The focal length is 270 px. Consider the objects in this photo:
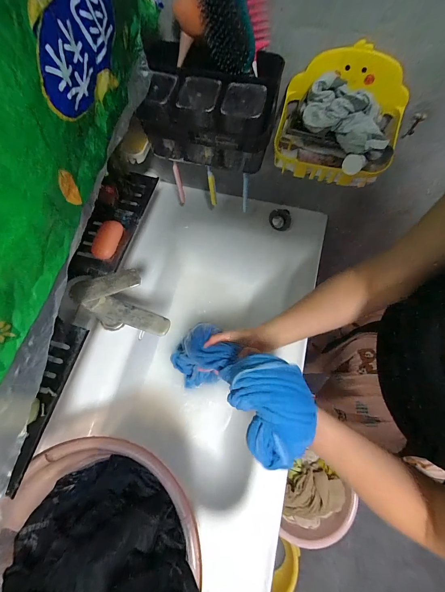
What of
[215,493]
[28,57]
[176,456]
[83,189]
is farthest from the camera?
[176,456]

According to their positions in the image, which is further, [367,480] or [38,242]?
[367,480]

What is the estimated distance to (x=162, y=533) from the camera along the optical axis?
39.0 centimetres

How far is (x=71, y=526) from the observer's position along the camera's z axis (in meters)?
0.427

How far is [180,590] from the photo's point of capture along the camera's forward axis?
1.113 feet

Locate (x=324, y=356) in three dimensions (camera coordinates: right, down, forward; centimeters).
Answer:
(28.0, 16.7, 73.7)

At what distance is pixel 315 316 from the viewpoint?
1.508 feet

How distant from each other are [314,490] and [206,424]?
700 mm

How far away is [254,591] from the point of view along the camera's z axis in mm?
432

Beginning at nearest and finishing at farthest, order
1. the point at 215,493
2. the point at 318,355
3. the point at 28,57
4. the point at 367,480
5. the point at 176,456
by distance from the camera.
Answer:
1. the point at 28,57
2. the point at 367,480
3. the point at 215,493
4. the point at 176,456
5. the point at 318,355

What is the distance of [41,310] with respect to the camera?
0.954 feet

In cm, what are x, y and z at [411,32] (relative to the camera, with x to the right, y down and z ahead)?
(26.1, -36.5, 37.1)

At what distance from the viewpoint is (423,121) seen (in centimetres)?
45.0

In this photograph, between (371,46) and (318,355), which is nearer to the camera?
(371,46)

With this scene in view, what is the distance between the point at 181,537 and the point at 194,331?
1.088ft

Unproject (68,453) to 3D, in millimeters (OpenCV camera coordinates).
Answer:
(-243, 251, 425)

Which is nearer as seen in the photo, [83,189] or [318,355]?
[83,189]

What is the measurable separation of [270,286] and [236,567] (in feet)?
1.882

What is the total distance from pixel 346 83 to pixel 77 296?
0.556 metres

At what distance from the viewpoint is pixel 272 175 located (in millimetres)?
635

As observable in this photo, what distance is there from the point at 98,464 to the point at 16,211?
1.531 ft

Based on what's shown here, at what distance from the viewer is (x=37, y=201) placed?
0.255 meters

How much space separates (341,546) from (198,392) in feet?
3.006
